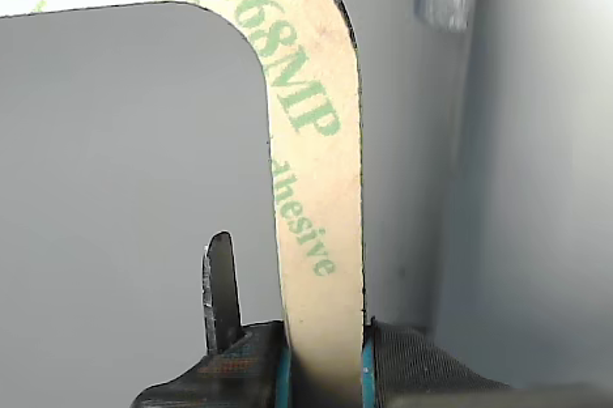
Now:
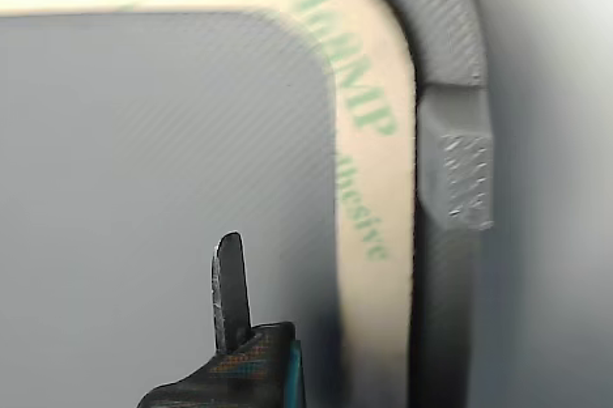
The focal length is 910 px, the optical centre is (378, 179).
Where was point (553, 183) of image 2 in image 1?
[551, 66]
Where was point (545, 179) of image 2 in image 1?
[544, 62]
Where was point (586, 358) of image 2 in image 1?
[574, 238]
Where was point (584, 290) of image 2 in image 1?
[575, 171]
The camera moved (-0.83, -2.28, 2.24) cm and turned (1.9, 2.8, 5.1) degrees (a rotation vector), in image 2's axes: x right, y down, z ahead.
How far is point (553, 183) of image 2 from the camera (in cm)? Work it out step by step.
Same point in image 1: (551, 66)
Lens distortion: small
Corrected for the turn = (551, 66) rotated by (-1.9, -2.8, -5.1) degrees = (496, 84)
Parallax in y = 84 - 183 = -99 px
Pixels from centre = 84 - 179 = -95 px
Depth = (focal length × move down - pixels from centre × move ahead) / parallax = (910 × (-2.28) - (-95) × 2.24) / (-99) = (-2074.8 - (-212.8)) / (-99) = -1862 / (-99) = 18.8 cm
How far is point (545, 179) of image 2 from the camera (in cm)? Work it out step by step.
Same point in image 1: (544, 62)
Lens distortion: small
Corrected for the turn = (544, 62) rotated by (-1.9, -2.8, -5.1) degrees = (488, 81)
Parallax in y = 81 - 179 = -98 px
Pixels from centre = 81 - 179 = -98 px
Depth = (focal length × move down - pixels from centre × move ahead) / parallax = (910 × (-2.28) - (-98) × 2.24) / (-98) = (-2074.8 - (-219.52)) / (-98) = -1855.28 / (-98) = 18.9 cm
